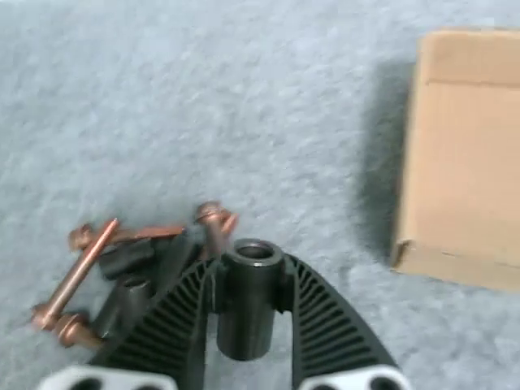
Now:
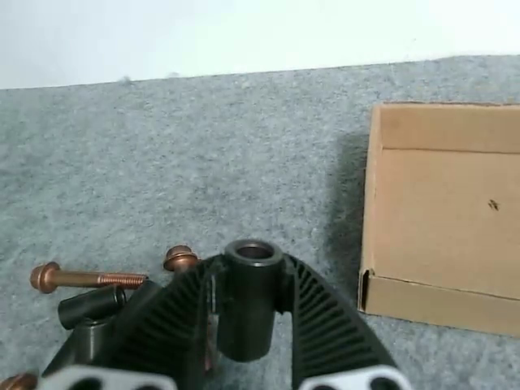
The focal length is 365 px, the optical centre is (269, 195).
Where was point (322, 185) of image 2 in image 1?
[356, 127]
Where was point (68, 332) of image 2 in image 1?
[111, 284]
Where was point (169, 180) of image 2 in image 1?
[191, 119]
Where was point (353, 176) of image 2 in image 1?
[390, 116]
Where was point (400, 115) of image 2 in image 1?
[453, 46]
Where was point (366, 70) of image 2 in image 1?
out of view
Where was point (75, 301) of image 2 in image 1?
[113, 255]
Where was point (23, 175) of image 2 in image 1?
[39, 109]
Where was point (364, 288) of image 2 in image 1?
[398, 254]
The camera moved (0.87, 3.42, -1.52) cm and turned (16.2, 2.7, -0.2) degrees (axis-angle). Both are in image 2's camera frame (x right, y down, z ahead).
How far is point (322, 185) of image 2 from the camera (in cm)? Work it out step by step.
Same point in image 1: (356, 127)
Lens distortion: small
Without the rotation = (356, 127) rotated by (-16.2, -2.7, 0.2) degrees = (337, 232)
Shift in y = 232 - 185 = 47 px
Pixels from centre = 232 - 195 = 37 px
Depth = (focal length * move down - pixels from centre * move ahead) / shift = (365 * 3.42 - 37 * (-1.52)) / 47 = (1248.3 - (-56.24)) / 47 = 1304.54 / 47 = 27.8 cm
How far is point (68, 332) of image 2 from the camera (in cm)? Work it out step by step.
Same point in image 1: (111, 284)
Lens distortion: small
Without the rotation = (111, 284) rotated by (-16.2, -2.7, 0.2) degrees = (69, 408)
Shift in y = 408 - 332 = 76 px
Pixels from centre = 408 - 195 = 213 px
Depth = (focal length * move down - pixels from centre * move ahead) / shift = (365 * 3.42 - 213 * (-1.52)) / 76 = (1248.3 - (-323.76)) / 76 = 1572.06 / 76 = 20.7 cm
